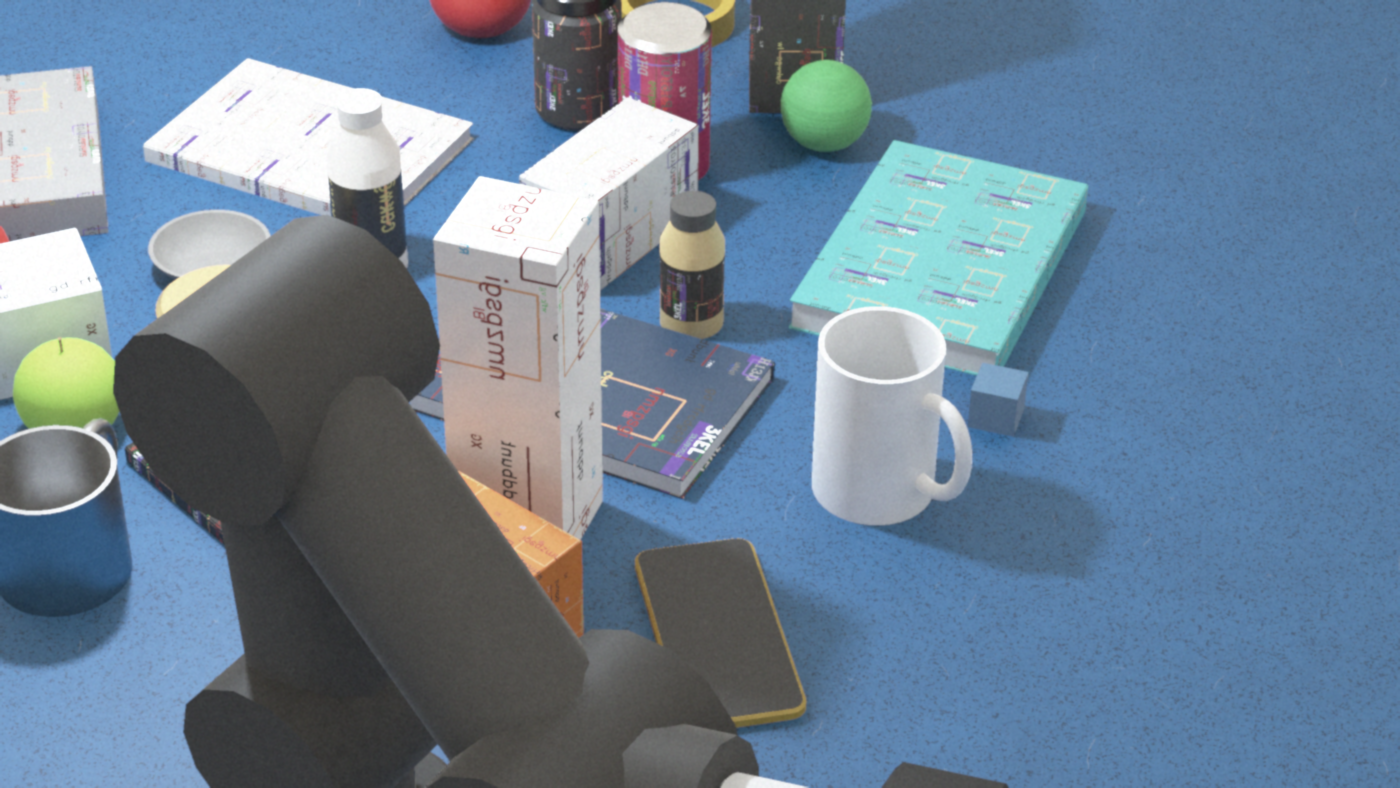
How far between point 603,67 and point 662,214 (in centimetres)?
15.4

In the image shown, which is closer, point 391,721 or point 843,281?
point 391,721

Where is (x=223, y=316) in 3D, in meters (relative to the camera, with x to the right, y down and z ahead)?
(-0.210, -0.034, 1.185)

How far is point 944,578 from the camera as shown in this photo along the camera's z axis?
5.313 ft

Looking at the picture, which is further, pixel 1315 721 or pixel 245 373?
pixel 1315 721

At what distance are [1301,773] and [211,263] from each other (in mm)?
821

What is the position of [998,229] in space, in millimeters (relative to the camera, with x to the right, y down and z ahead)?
(207, -114, 1868)

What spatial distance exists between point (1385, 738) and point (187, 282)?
0.82m

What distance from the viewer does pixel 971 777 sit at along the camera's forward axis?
1147 mm

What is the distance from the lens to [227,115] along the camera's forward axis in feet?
6.53

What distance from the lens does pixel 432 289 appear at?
6.051 feet

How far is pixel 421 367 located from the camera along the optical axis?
1247 millimetres

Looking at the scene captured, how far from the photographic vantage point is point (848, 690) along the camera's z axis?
154.3 centimetres

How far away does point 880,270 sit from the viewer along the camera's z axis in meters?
1.83

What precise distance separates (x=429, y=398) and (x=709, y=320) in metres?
0.20

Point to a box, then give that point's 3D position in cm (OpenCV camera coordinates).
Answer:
(523, 347), at (-10.0, -2.6, 152.6)

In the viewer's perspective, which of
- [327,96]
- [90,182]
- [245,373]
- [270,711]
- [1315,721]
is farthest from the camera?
[327,96]

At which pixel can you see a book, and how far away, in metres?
(290,136), 1.967 metres

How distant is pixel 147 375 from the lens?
1.20 m
